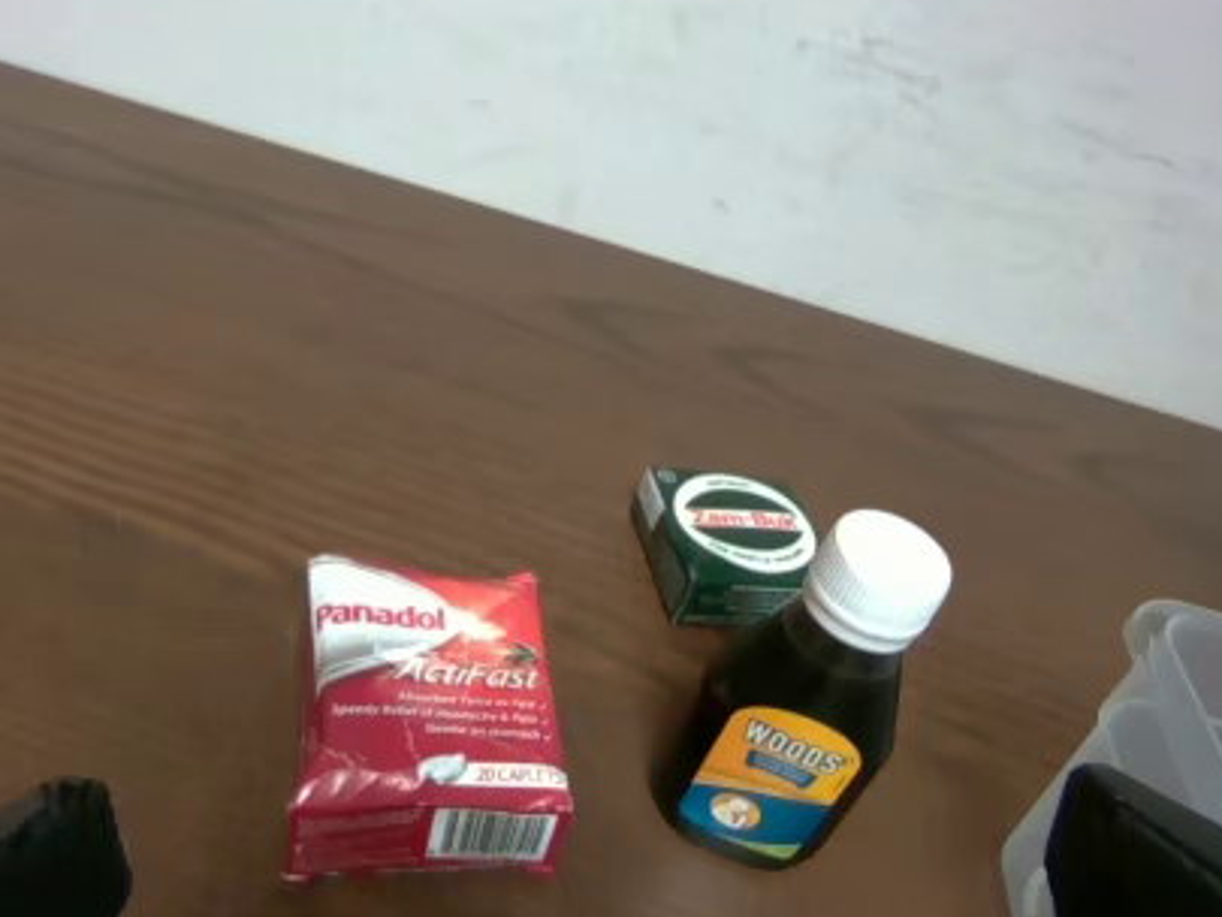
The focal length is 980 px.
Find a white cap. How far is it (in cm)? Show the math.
Position in the image: (879, 568)
Edges: (818, 552), (937, 611)
Size in the image = √((937 − 818)² + (611 − 552)²) = 133 px
True size ≈ 3.0 cm
Depth = focal length × true size / size in the image = 980 × 3.0 / 133 = 22.1 cm
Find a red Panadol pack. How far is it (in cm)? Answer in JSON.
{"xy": [429, 791], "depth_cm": 23.8}
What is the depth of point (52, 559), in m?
0.309
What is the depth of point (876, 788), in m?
0.318
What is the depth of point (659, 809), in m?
0.291
